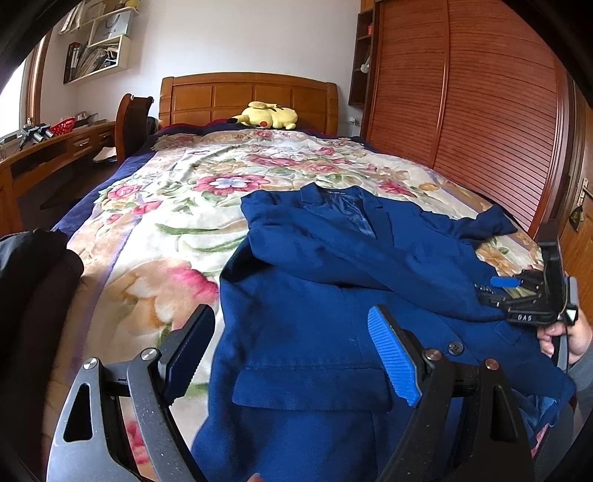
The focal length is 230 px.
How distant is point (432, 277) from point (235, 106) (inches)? 65.8
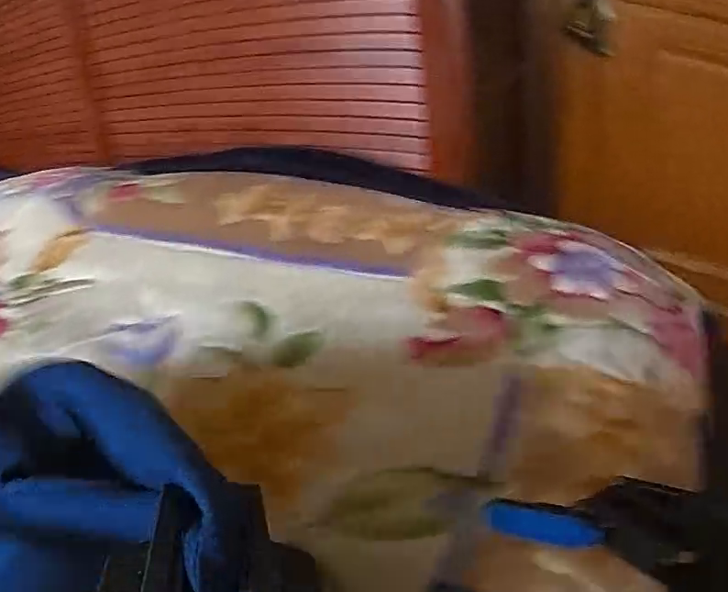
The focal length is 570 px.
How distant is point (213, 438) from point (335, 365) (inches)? 4.5
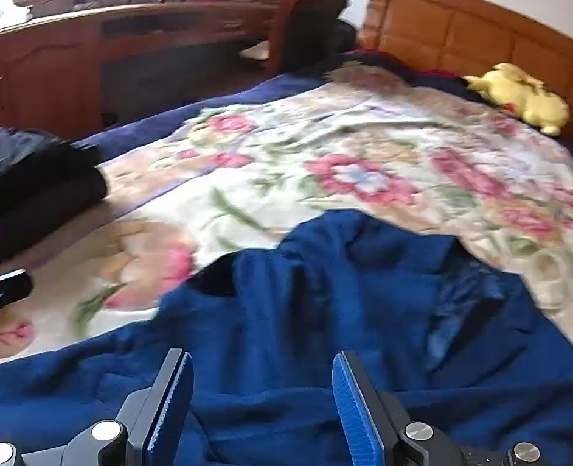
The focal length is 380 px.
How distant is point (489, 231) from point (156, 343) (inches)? 24.1
